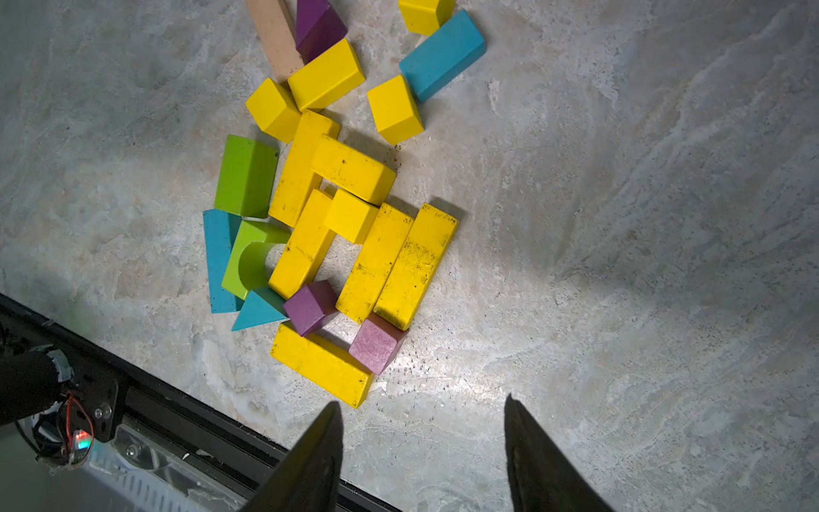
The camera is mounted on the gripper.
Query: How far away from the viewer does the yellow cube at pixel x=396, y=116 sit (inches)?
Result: Approximately 8.4in.
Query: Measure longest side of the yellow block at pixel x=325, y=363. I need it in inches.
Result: Approximately 3.6in.
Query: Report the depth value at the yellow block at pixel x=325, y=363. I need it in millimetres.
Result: Approximately 241mm.
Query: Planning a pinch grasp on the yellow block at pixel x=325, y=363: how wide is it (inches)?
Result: Approximately 1.3in.
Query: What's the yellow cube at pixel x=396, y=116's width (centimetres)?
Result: Approximately 3.3cm.
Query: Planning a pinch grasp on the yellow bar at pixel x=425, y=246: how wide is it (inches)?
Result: Approximately 1.2in.
